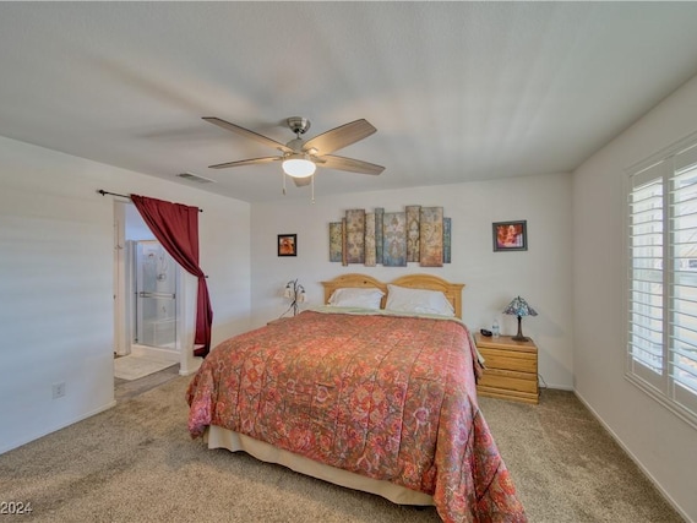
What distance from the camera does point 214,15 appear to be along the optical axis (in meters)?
1.13

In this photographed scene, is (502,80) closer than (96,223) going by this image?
Yes

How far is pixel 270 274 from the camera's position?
4.61 meters

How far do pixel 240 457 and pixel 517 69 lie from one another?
9.63ft

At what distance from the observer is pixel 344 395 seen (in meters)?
1.68

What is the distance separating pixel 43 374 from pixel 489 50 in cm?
386

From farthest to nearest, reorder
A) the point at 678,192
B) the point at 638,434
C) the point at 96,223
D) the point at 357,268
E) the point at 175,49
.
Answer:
the point at 357,268, the point at 96,223, the point at 638,434, the point at 678,192, the point at 175,49

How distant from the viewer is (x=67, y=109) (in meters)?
1.85

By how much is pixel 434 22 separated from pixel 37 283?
11.0 ft

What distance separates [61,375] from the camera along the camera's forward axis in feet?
8.35

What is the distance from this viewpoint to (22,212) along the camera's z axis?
7.64 feet

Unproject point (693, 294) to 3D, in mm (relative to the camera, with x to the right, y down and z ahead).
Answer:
(1784, 172, 1433)

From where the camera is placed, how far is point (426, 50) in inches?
50.8

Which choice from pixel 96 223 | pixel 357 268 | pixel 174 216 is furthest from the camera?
pixel 357 268

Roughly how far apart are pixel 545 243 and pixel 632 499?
229 cm

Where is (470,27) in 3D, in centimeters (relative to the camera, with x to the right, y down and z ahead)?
(50, -95, 115)

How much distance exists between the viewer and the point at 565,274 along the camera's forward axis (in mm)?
3103

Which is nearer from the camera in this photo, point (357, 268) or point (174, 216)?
point (174, 216)

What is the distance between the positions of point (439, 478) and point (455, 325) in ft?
5.31

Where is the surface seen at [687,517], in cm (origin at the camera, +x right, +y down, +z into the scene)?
(178, 134, 145)

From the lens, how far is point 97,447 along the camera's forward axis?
7.31 feet

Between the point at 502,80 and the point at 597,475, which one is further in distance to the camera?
the point at 597,475

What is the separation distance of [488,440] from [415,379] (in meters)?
0.44
